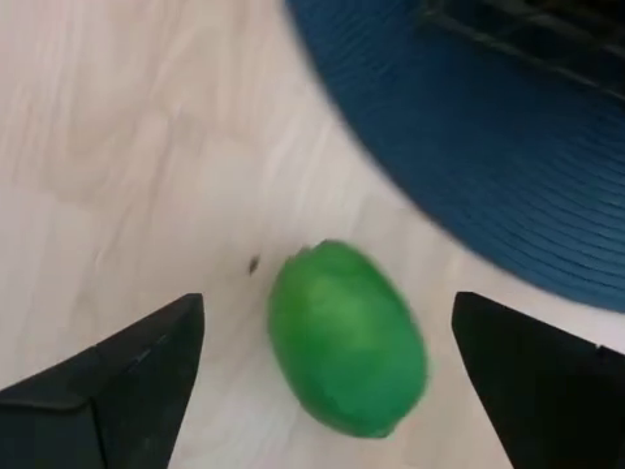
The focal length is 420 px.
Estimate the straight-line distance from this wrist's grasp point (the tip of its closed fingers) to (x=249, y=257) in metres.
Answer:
0.061

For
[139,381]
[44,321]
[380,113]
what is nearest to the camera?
[139,381]

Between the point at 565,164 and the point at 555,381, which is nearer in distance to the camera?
the point at 555,381

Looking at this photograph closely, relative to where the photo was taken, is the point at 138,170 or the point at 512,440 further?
the point at 138,170

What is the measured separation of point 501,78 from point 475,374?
0.448 feet

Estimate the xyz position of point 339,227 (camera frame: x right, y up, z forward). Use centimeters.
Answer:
(1.0, 0.3, 16.9)

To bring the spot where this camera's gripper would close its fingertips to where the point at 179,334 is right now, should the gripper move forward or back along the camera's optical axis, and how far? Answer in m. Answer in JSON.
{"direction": "back", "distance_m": 0.024}

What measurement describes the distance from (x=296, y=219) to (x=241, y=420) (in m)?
0.080

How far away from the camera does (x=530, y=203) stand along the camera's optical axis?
0.183 meters

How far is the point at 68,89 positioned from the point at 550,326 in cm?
17.0

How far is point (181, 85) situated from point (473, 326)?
0.436 feet

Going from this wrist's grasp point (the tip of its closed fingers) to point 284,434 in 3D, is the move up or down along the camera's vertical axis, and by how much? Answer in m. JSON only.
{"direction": "down", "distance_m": 0.058}

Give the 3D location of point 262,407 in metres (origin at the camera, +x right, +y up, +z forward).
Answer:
(-0.020, -0.067, 0.161)

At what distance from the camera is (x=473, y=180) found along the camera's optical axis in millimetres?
178

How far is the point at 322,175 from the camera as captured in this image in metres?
0.169

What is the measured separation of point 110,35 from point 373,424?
0.166 m

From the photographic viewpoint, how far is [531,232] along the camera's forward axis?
18.3 centimetres

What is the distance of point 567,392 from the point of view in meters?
0.071

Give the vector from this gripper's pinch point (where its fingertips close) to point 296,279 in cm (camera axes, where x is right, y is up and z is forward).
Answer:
(-0.9, 0.5, 2.4)

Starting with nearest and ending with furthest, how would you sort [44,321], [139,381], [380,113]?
[139,381], [44,321], [380,113]

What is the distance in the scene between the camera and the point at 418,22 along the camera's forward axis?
17.6 centimetres

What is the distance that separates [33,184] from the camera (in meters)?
0.148

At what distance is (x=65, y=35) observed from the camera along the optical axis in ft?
0.500

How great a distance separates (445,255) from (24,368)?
0.167 m

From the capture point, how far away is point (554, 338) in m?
0.079

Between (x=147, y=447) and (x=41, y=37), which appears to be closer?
(x=147, y=447)

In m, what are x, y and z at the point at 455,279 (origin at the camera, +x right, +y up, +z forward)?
(0.059, -0.019, 0.177)
